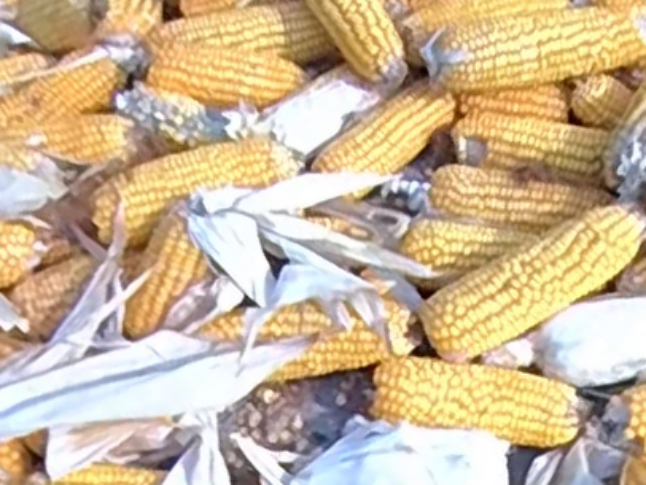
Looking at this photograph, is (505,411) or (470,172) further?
(470,172)

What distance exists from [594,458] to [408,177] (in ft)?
0.851

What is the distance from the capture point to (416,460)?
58.1 centimetres

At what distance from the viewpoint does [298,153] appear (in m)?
0.727

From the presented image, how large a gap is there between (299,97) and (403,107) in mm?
81

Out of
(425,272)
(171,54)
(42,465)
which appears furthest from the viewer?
(171,54)

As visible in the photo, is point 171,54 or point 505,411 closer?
point 505,411

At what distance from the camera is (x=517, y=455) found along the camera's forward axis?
0.614 m

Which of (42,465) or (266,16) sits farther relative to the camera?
(266,16)

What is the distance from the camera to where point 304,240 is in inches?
26.35

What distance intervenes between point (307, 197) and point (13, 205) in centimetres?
19.7

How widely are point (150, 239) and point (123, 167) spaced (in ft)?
0.200

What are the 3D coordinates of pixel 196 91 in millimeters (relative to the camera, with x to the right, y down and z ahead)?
(-97, -116, 770)

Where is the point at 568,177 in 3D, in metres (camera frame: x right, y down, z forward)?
(0.179, -0.048, 0.711)

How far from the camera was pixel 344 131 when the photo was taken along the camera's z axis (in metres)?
0.757

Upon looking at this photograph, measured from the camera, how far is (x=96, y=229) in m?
0.683

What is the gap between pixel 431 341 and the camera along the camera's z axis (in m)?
0.628

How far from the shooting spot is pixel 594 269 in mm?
624

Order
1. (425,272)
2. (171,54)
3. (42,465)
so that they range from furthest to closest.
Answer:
(171,54), (425,272), (42,465)

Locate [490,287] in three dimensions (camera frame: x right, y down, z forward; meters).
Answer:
(0.107, 0.028, 0.625)

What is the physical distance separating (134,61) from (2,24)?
11.2 cm

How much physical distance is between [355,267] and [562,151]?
18.0cm

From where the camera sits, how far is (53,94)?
2.570 ft
